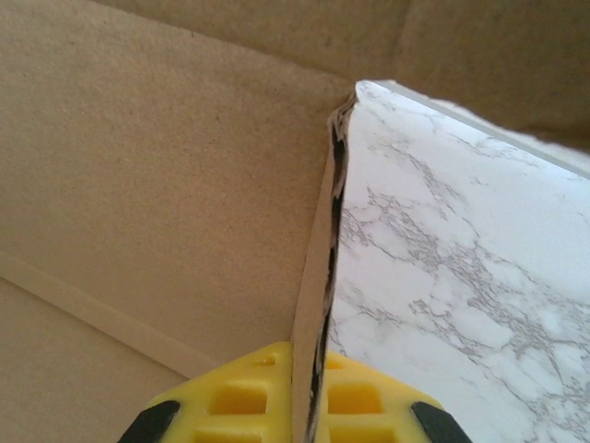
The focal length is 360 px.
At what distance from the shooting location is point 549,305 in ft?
0.824

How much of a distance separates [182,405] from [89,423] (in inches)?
6.96

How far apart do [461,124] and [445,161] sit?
2.26 inches

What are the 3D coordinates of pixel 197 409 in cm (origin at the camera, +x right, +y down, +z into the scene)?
(-1.7, 3.1, 6.1)

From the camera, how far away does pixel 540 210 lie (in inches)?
11.68

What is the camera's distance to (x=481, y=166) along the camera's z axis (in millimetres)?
322

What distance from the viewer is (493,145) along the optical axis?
0.337m

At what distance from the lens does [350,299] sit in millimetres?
249

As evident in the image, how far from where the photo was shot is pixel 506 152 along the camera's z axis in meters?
0.333

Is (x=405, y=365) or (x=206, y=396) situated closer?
(x=206, y=396)

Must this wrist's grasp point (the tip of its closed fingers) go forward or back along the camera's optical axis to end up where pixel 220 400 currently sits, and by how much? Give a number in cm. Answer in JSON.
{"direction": "back", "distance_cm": 2.4}

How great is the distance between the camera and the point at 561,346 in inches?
9.30

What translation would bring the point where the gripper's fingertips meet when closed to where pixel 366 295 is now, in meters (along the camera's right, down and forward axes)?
(0.049, 0.013, 0.158)

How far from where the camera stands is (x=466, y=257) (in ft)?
0.886

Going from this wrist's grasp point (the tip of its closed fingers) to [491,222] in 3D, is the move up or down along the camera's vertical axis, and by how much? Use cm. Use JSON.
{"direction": "up", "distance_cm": 3.7}

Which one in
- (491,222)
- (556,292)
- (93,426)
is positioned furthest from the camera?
(491,222)

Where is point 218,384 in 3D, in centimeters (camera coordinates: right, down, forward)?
(-1.5, 3.1, 7.0)

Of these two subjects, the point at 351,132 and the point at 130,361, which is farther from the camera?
the point at 351,132

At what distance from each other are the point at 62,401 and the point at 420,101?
0.380 m

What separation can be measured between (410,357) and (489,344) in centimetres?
5.5

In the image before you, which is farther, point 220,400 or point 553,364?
point 553,364

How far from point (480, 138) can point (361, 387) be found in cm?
33.7

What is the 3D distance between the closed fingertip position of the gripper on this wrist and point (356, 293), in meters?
0.164

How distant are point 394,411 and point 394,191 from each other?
0.258m

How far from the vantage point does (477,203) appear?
29.9 cm

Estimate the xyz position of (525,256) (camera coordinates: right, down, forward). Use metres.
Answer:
(0.175, 0.024, 0.273)

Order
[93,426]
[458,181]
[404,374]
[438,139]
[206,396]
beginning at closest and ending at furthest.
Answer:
[206,396] → [93,426] → [404,374] → [458,181] → [438,139]
